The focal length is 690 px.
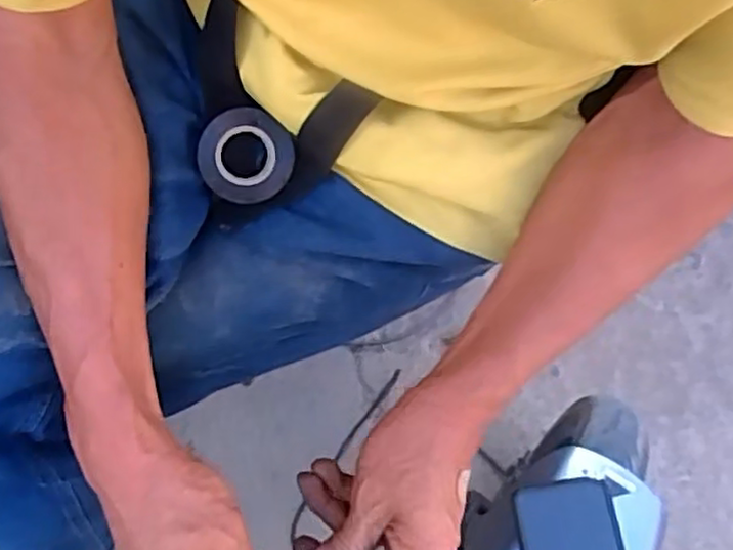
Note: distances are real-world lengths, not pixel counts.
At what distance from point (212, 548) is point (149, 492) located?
4.7 cm

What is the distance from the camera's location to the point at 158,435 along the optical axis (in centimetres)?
37.6

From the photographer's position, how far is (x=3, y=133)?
34.9cm

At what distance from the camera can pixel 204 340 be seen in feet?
1.669

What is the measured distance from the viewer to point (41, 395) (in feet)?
1.345

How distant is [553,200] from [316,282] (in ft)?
0.530

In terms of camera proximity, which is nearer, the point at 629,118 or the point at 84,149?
the point at 84,149

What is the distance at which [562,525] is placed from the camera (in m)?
0.625

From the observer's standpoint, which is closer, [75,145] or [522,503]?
[75,145]

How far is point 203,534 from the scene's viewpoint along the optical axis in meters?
0.375

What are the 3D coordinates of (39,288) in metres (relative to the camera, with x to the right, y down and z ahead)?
(-0.179, 0.008, 0.360)

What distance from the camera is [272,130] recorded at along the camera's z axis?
436 mm

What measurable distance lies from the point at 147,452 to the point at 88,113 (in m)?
0.191

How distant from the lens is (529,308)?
420mm

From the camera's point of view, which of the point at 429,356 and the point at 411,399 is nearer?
the point at 411,399

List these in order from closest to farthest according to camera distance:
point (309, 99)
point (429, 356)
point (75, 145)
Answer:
1. point (75, 145)
2. point (309, 99)
3. point (429, 356)

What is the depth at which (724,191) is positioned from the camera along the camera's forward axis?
0.383 m

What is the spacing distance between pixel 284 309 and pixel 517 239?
164 mm

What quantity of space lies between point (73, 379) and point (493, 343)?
9.42 inches

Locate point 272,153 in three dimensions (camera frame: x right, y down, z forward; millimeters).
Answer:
(-62, -81, 446)

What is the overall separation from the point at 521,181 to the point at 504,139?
0.029 m

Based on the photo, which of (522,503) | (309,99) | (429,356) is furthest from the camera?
(429,356)

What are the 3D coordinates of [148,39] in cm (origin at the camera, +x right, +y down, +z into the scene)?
(-14.6, -15.8, 43.4)
